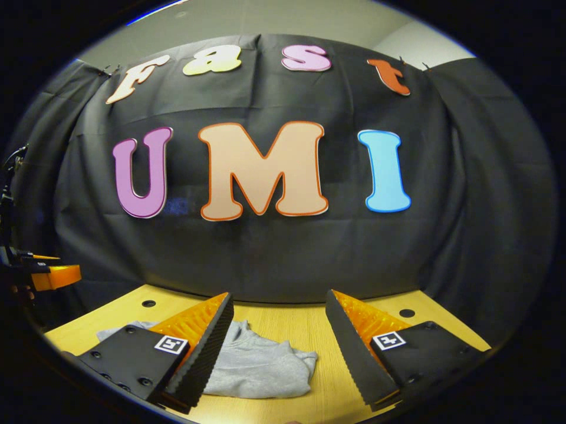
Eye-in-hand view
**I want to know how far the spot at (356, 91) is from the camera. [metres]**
Around 0.524 m.

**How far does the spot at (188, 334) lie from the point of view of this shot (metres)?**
Around 0.063 m.

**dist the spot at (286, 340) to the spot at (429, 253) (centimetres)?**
Around 56.2 cm.

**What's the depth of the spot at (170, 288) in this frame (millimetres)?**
Around 562 mm.

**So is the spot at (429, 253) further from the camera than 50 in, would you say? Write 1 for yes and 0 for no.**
0

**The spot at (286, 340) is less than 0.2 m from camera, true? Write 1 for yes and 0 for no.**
0

